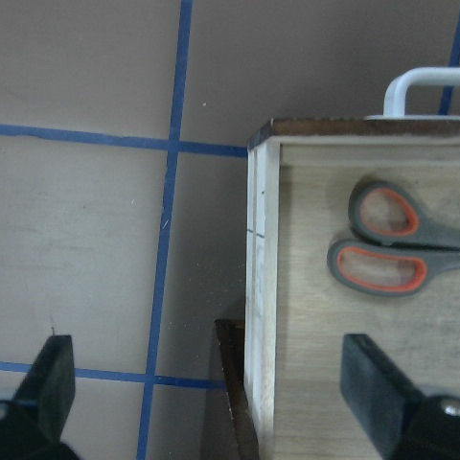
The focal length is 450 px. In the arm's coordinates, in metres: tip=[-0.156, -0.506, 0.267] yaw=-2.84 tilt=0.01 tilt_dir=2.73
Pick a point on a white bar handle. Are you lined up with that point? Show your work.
White bar handle: pixel (424, 76)
Spot straight below the gripper: (190, 208)
Error right in the picture ≈ 0.141 m
Error up in the picture ≈ 0.102 m
Picture right, in the arm's axes = (cos(yaw), sin(yaw)) = (cos(-2.84), sin(-2.84)) = (-0.955, -0.297)
Picture up, in the arm's axes = (-sin(yaw), cos(yaw)) = (0.297, -0.955)
Move = error right × picture right + error up × picture up = 0.141 × (-0.955, -0.297) + 0.102 × (0.297, -0.955) = (-0.104, -0.139) m
Goal = tip + move = (-0.156, -0.506) + (-0.104, -0.139) = (-0.260, -0.645) m
Length of the move = √((-0.104)² + (-0.139)²) = 0.174 m
Lined up (within 0.02 m)? 0.174 ≥ 0.02, so no
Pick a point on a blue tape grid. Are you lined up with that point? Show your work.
Blue tape grid: pixel (446, 96)
Spot straight below the gripper: (190, 208)
Error right in the picture ≈ 0.230 m
Error up in the picture ≈ 0.098 m
Picture right, in the arm's axes = (cos(yaw), sin(yaw)) = (cos(-2.84), sin(-2.84)) = (-0.955, -0.297)
Picture up, in the arm's axes = (-sin(yaw), cos(yaw)) = (0.297, -0.955)
Move = error right × picture right + error up × picture up = 0.230 × (-0.955, -0.297) + 0.098 × (0.297, -0.955) = (-0.191, -0.162) m
Goal = tip + move = (-0.156, -0.506) + (-0.191, -0.162) = (-0.347, -0.668) m
Length of the move = √((-0.191)² + (-0.162)²) = 0.250 m
Lined up (within 0.02 m)? 0.250 ≥ 0.02, so no
